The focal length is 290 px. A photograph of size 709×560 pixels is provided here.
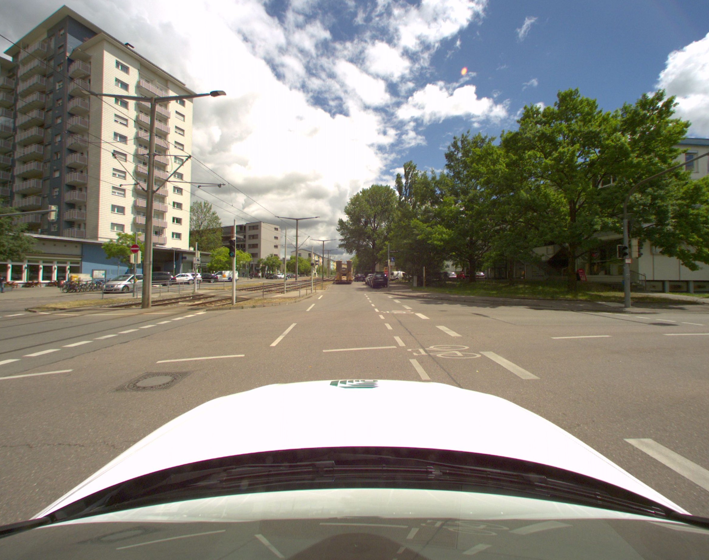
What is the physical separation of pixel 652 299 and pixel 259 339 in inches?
795

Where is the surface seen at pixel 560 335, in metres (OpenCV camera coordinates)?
(4.85, 1.29, 7.03)

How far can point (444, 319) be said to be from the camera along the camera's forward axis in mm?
9779

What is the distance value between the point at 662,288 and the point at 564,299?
12.9 meters

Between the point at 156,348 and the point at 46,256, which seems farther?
the point at 46,256

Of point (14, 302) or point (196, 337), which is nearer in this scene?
point (196, 337)

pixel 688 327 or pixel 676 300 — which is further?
pixel 676 300

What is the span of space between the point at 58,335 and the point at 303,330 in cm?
637

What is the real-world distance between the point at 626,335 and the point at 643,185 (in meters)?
11.1

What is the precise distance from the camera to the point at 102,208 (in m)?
42.1

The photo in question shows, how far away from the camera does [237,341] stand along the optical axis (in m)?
6.82

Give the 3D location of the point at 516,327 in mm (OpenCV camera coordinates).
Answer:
(4507, 1298, 8286)

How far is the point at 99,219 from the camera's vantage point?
137 feet

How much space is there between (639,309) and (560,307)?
9.26 feet

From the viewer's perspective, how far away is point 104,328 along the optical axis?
851 cm

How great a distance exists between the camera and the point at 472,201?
24671 mm

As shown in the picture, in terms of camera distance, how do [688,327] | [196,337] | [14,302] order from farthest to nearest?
[14,302]
[688,327]
[196,337]

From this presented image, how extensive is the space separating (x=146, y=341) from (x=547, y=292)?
21.2 metres

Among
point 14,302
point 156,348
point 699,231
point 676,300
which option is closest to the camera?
point 156,348

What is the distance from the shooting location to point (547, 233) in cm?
1513

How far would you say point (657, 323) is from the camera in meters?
9.07

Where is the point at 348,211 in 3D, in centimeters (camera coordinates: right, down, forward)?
(-132, -1500, 6424)

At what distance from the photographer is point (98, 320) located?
991 cm
